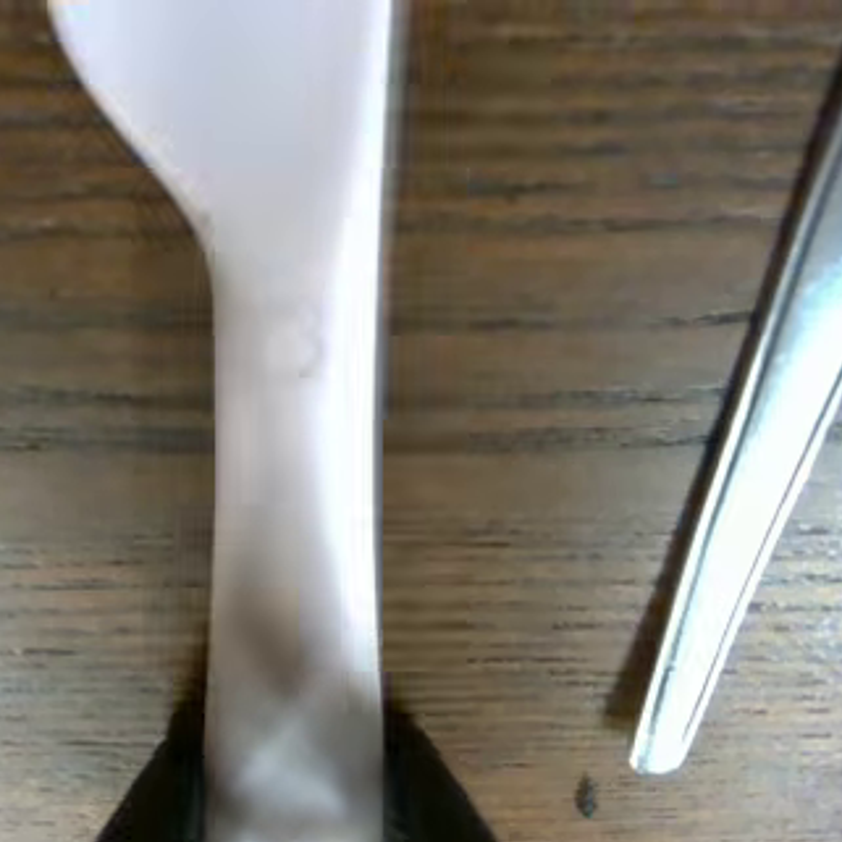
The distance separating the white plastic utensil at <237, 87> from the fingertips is 2.8 in.
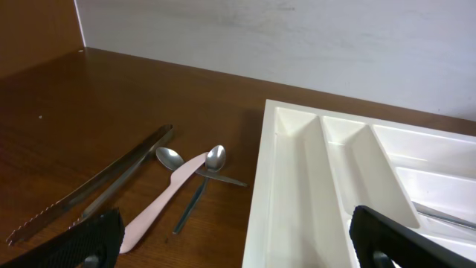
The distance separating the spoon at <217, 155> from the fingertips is 9.3 in.
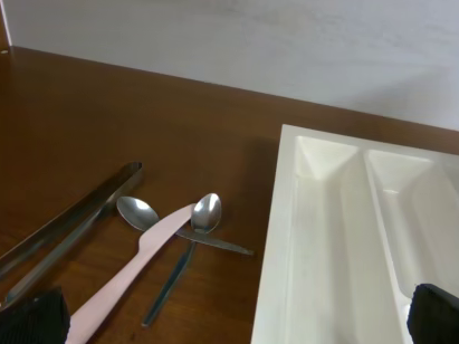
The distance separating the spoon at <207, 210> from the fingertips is 9.3 in.
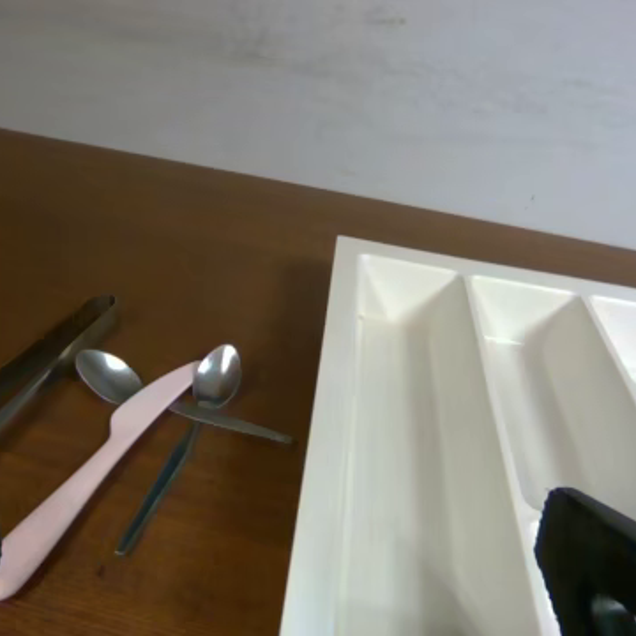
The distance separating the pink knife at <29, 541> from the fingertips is 7.8 in.
